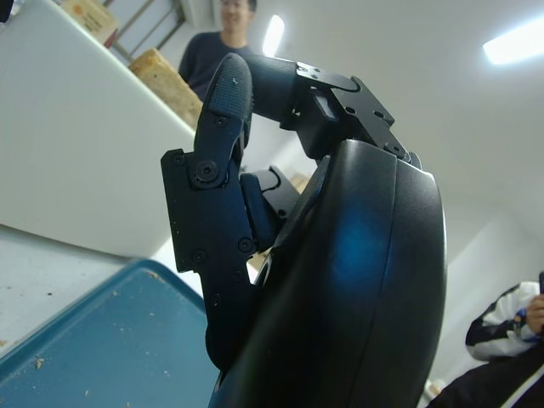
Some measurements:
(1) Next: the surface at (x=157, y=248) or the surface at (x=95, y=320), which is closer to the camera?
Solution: the surface at (x=95, y=320)
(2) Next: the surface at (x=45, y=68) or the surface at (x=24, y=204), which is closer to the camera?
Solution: the surface at (x=45, y=68)
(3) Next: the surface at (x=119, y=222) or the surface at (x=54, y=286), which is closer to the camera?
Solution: the surface at (x=54, y=286)
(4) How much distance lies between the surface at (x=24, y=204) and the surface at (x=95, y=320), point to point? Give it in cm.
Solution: 11.1cm
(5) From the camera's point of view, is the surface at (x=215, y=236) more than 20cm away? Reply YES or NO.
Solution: NO
